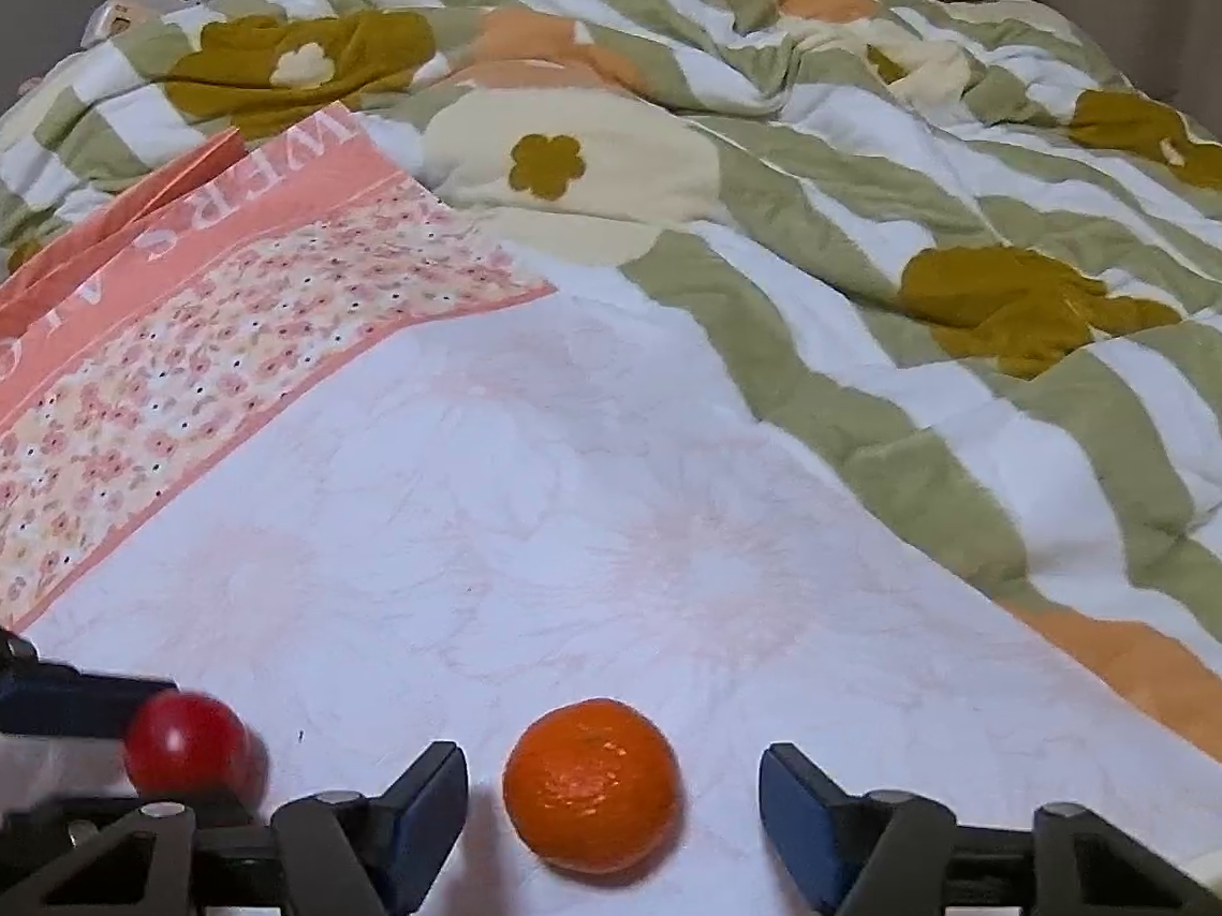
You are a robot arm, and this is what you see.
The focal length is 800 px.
Can I get the width of the tangerine @ column 593, row 773 in m?
0.04 metres
Give me the range from the camera to the red cherry-like fruit. Measure in m.
0.16 metres
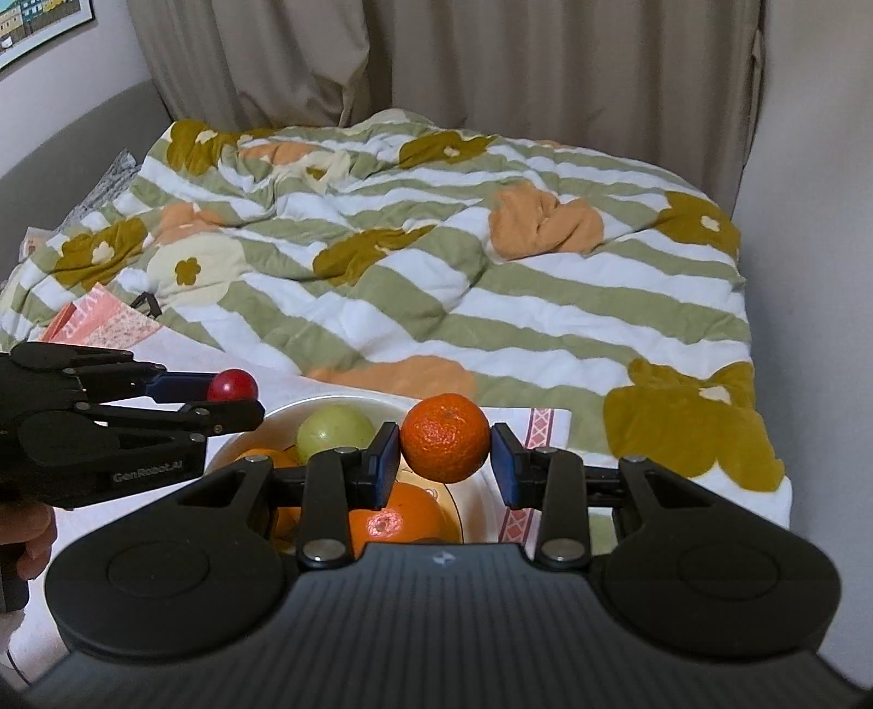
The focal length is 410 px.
Give me the range from the camera to the red cherry-like fruit. Measure in m.
0.21 metres
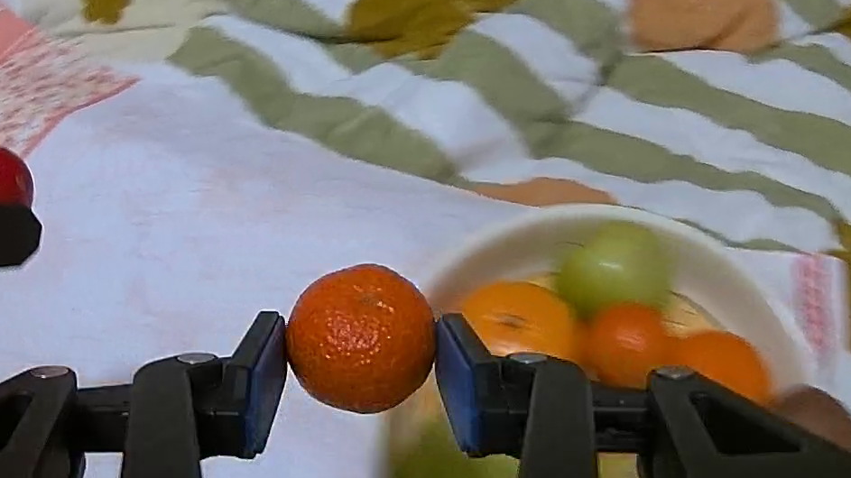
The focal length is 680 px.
Give me the range from the camera to the tangerine @ column 358, row 328. Measure in m.
0.13 metres
